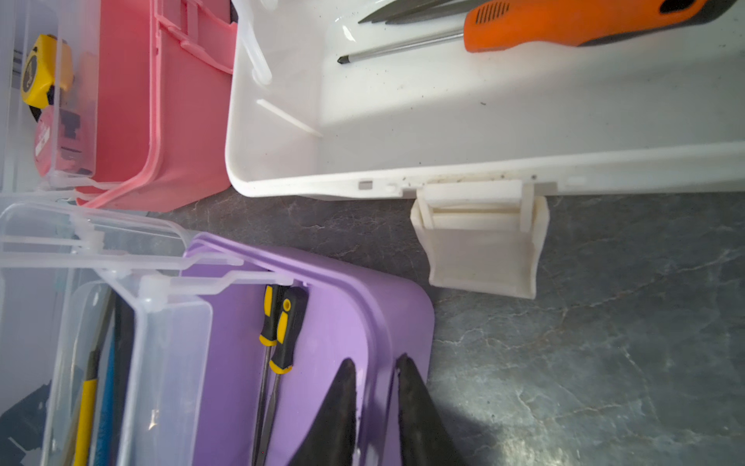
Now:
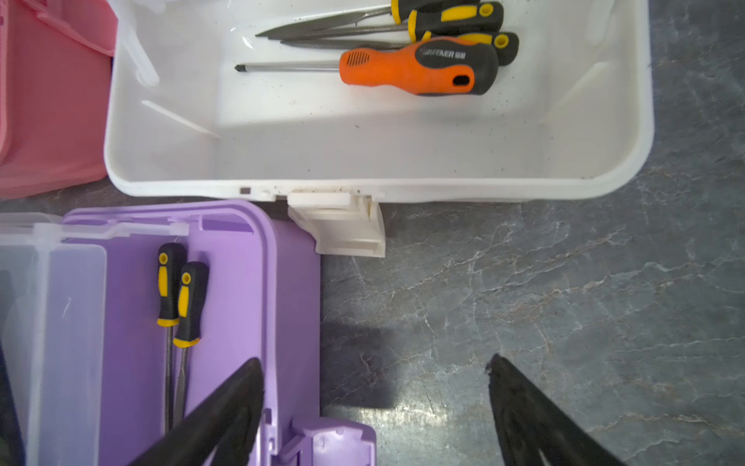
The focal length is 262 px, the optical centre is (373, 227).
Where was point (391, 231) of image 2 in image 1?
[556, 223]
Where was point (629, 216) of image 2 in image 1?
out of view
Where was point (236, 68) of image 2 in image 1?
[339, 60]
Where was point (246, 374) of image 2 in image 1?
on the gripper
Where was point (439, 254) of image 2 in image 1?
[644, 255]
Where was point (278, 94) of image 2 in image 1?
[387, 76]
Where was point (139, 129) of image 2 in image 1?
[257, 130]
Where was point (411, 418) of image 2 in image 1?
out of view
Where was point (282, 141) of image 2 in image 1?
[393, 128]
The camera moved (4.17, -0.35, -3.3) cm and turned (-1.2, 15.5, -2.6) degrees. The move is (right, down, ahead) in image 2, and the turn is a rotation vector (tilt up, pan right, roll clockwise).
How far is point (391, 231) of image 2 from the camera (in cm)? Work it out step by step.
Same point in image 1: (556, 223)
Lens distortion: small
Without the rotation = (556, 223) rotated by (1.2, -15.5, 2.6) degrees = (466, 224)
Disparity in x = 466 − 391 = 75 px
Pixels from centre = 466 − 373 = 93 px
Depth = (focal length × move right − pixels from centre × move ahead) / disparity = (262 × 4.17 − 93 × (-3.3)) / 75 = (1092.54 − (-306.9)) / 75 = 1399.44 / 75 = 18.7 cm
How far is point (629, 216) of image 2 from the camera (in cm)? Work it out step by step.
Same point in image 1: out of view, so can't triangulate
Depth ≈ 16.3 cm
